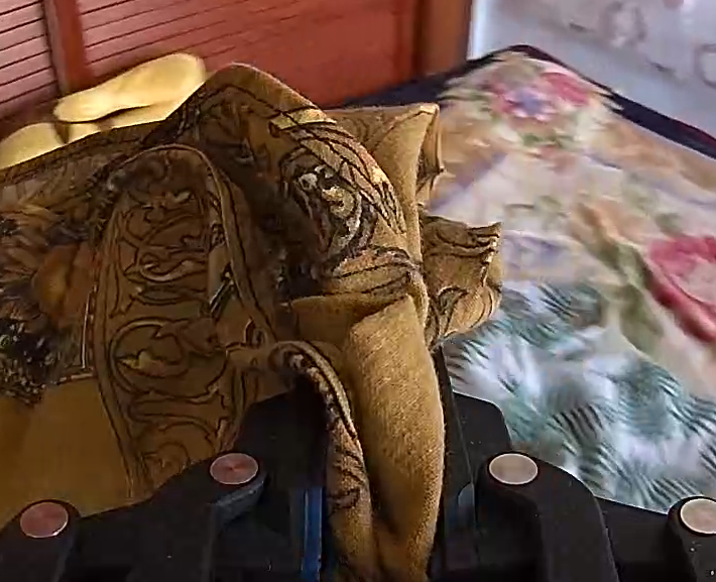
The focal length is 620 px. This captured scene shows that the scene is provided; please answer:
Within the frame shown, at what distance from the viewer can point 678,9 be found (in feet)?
5.067

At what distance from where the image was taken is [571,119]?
114.5 centimetres

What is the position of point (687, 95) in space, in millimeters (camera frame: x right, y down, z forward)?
(1030, -578, 1672)

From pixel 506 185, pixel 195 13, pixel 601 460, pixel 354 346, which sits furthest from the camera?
pixel 506 185

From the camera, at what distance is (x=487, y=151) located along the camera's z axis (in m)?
1.068

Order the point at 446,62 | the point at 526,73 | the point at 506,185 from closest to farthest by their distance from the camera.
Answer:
the point at 506,185, the point at 526,73, the point at 446,62

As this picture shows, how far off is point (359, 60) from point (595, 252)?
1.926 ft

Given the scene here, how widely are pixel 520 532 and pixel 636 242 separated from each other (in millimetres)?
946

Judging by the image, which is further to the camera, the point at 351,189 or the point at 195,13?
the point at 195,13

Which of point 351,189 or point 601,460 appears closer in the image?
point 351,189

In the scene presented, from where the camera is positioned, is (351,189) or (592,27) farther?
(592,27)

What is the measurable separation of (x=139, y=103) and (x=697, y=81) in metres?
1.638

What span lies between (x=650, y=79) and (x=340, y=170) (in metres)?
1.970

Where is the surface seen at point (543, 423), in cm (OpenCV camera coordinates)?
(19.4, 14.5, 63.4)

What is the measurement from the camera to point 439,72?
1.365m

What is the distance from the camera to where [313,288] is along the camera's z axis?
116 mm

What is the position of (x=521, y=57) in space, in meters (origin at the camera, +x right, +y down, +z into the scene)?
(0.364, -0.507, 1.271)

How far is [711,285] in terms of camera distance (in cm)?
84.2

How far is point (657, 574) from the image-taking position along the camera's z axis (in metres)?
0.066

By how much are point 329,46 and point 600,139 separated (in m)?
0.554

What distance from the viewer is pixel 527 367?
0.681m

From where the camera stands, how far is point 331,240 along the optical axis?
0.118 meters

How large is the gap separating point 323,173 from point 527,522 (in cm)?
7.8
